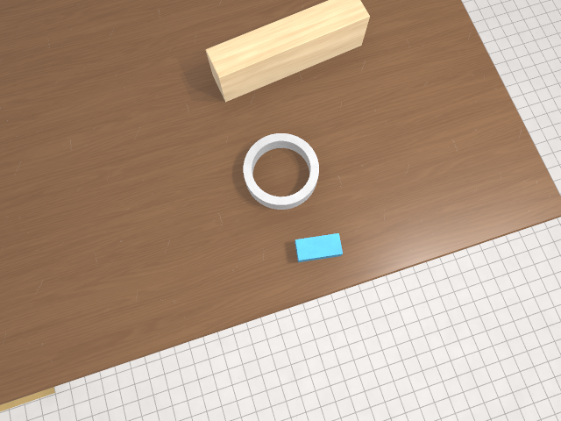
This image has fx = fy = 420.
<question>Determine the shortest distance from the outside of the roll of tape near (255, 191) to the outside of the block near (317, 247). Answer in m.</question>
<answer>0.045</answer>
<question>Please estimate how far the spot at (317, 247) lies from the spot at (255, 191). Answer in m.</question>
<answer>0.105</answer>
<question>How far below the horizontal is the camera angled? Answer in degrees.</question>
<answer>76</answer>
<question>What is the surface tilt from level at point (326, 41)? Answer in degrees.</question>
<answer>90</answer>
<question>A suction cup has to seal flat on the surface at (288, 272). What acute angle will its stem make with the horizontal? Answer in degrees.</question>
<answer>90</answer>
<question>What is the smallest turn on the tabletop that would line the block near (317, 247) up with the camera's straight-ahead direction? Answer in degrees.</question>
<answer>83</answer>
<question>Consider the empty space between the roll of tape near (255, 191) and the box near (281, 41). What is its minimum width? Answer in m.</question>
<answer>0.081</answer>
